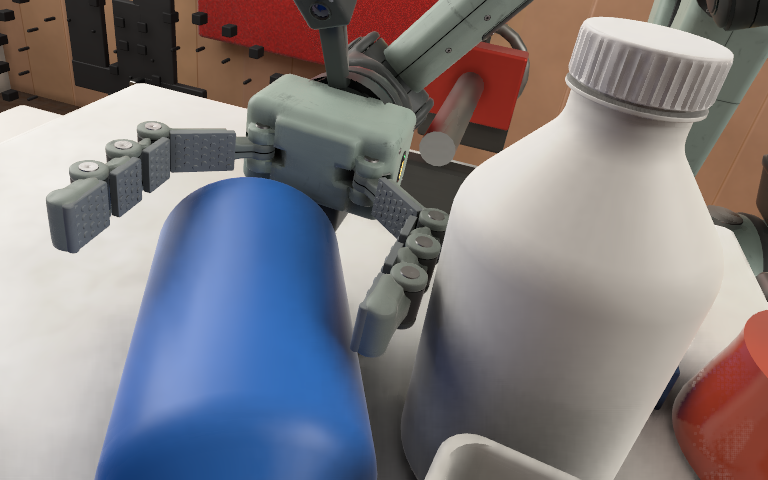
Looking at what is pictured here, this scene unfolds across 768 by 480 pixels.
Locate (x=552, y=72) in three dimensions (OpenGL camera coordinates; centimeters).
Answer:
(57.3, 57.0, -201.9)

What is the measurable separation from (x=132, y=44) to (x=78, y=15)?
7.49 inches

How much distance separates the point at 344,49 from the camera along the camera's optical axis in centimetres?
32.0

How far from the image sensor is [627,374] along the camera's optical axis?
19.7cm

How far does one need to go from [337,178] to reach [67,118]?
0.347 m

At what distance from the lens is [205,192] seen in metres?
0.285

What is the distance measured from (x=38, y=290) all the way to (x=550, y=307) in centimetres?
29.2

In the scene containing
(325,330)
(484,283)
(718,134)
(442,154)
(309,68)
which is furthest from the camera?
(309,68)

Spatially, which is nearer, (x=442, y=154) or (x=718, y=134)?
(x=442, y=154)

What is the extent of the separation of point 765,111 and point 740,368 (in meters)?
1.990

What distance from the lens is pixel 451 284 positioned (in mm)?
219

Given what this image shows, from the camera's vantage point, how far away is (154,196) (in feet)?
1.451

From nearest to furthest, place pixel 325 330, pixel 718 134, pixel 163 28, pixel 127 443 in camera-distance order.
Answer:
pixel 127 443
pixel 325 330
pixel 718 134
pixel 163 28

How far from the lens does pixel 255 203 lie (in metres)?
0.273

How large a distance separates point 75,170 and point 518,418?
20.0 centimetres

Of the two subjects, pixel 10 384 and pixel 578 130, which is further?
pixel 10 384

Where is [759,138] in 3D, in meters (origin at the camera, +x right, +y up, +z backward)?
(1.233, 0.333, -1.950)

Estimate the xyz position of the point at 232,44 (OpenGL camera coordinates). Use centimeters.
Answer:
(-58.1, 74.9, -227.6)

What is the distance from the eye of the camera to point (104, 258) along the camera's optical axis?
0.372m

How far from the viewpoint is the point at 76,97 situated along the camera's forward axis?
101.94 inches

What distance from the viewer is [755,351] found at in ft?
0.929

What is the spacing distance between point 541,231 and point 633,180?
0.106 ft
